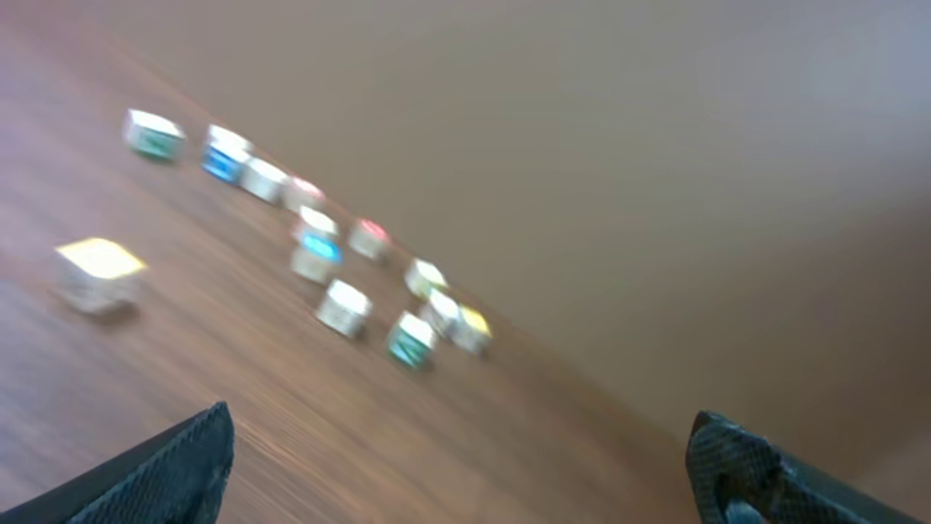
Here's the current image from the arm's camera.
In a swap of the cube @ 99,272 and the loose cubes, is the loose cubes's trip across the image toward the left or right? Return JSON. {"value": "left"}
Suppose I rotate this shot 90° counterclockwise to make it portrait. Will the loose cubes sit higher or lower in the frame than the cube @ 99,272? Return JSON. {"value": "higher"}
